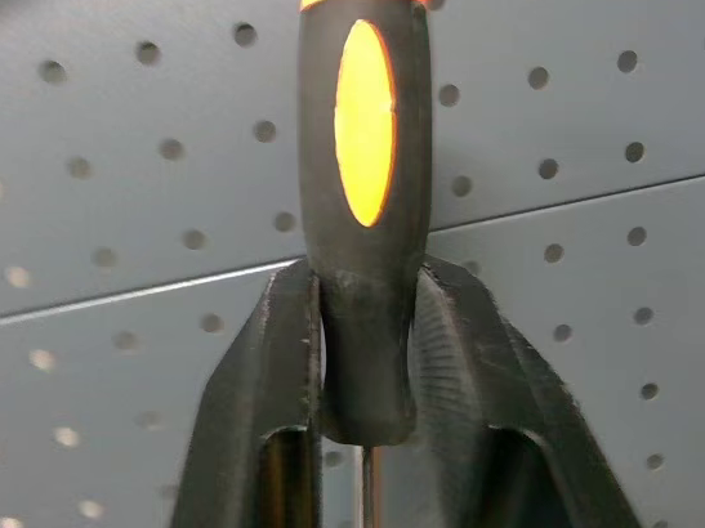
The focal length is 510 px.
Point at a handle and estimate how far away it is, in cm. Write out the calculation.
Pixel: (364, 174)
Edge pixels: (302, 197), (428, 197)
Size in the image = 428 − 302 = 126 px
Actual size ≈ 2.2 cm
Depth = focal length × actual size / size in the image = 510 × 2.2 / 126 = 8.9 cm
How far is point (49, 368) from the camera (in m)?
0.16
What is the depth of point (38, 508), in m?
0.17
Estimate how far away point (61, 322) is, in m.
0.16
